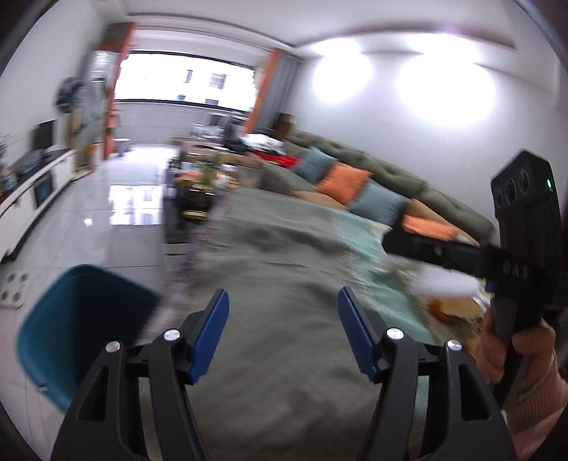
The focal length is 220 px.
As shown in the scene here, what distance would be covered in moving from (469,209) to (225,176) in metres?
1.792

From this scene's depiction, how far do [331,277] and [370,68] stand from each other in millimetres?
2984

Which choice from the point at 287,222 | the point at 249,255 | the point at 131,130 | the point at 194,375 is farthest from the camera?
the point at 131,130

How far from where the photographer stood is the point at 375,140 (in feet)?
6.893

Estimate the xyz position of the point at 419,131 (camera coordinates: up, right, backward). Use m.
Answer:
(1.019, 1.306, -1.659)

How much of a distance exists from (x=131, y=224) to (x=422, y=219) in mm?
2230

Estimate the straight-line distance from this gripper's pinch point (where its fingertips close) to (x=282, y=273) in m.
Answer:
0.120

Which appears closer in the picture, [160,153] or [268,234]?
[268,234]

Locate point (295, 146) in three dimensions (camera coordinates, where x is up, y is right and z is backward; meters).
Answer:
(1.210, 0.133, -2.783)

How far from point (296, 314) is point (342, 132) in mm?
2784

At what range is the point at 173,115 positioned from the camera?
11.549 ft

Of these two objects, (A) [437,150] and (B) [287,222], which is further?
(A) [437,150]

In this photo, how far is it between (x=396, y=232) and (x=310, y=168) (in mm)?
2253

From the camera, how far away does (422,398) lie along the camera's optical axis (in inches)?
5.49

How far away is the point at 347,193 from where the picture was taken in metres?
1.887

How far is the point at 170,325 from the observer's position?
0.147 metres

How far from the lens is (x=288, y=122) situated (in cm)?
324.8

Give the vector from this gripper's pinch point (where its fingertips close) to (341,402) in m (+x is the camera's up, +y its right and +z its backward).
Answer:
(-0.096, 0.044, 0.000)

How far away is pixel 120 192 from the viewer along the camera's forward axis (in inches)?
68.44

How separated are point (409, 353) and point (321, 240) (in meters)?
0.282

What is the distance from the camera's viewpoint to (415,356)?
0.058m

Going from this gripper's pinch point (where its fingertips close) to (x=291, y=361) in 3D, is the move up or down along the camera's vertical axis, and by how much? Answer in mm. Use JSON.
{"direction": "down", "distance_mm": 67}

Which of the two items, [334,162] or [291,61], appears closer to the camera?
[334,162]

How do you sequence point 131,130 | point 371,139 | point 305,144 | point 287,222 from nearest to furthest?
point 287,222 < point 371,139 < point 305,144 < point 131,130

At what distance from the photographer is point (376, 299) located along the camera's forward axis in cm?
26.4

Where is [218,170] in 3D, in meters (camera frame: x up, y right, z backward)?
(0.455, -0.463, -1.415)

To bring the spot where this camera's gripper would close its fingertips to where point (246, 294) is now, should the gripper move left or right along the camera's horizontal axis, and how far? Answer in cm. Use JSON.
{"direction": "left", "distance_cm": 3.7}
